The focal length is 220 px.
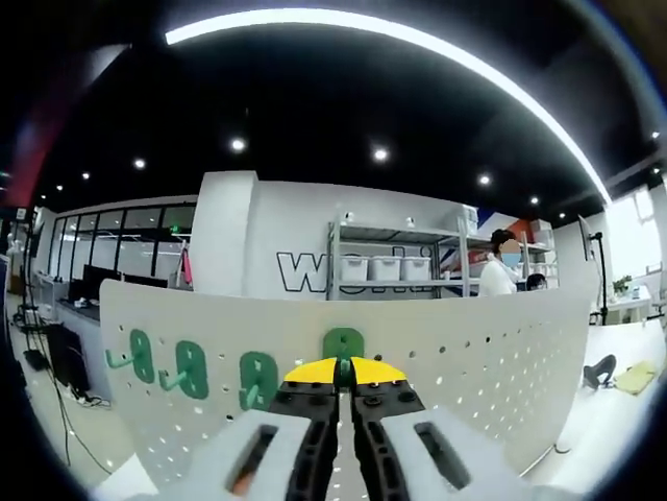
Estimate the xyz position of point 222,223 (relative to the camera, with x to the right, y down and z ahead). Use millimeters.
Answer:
(-1327, -359, 2242)

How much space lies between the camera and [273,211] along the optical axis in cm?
266.8

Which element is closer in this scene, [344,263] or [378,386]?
[378,386]

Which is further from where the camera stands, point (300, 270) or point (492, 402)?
point (300, 270)

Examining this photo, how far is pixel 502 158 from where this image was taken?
2340 mm

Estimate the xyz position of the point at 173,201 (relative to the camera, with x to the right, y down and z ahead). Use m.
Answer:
(-2.780, -0.897, 2.851)

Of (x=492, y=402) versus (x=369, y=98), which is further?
(x=369, y=98)

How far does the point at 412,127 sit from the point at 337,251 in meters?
1.746

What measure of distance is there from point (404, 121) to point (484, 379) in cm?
267.9

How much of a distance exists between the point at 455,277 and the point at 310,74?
109.55 inches

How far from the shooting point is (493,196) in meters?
3.210

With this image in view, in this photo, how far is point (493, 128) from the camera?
1907 mm

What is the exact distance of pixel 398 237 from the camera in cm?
255.1

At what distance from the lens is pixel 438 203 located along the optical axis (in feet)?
10.222

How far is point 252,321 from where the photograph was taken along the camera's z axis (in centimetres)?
12.5

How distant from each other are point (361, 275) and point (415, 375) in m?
1.978

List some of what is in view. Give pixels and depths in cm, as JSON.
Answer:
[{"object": "person", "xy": [498, 268], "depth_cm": 120.6}, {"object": "white pegboard plate", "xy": [416, 333], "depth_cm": 13.9}, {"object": "green hook", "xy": [343, 341], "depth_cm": 12.4}]

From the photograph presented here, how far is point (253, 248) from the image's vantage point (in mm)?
2535
